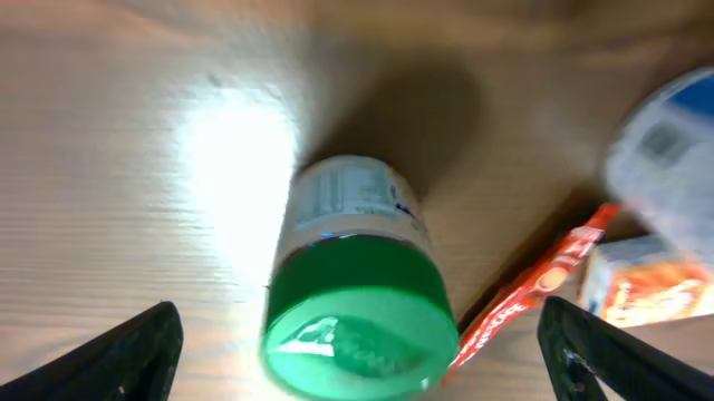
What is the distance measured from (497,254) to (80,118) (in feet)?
0.72

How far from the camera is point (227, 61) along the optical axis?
143 mm

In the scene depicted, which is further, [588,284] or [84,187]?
[588,284]

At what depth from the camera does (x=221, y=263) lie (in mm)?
203

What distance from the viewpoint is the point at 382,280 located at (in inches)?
4.03

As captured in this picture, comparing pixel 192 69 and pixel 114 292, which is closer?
pixel 192 69

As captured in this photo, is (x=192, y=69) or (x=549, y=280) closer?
(x=192, y=69)

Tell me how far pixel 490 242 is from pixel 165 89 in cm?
17.8

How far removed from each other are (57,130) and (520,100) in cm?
20.2

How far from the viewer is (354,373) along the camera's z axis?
0.11 meters

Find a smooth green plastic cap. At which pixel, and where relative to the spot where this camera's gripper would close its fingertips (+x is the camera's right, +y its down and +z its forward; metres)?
[357, 323], offset (0.001, 0.000, 0.007)

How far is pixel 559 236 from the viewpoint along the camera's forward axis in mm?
203

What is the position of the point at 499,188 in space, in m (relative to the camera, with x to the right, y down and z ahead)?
(0.074, -0.005, 0.184)

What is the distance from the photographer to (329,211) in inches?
5.16

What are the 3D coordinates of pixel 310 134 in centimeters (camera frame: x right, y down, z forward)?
(-1.9, -2.9, 16.2)

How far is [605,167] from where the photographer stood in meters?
0.18

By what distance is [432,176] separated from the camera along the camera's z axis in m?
0.18

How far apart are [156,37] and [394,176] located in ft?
0.36
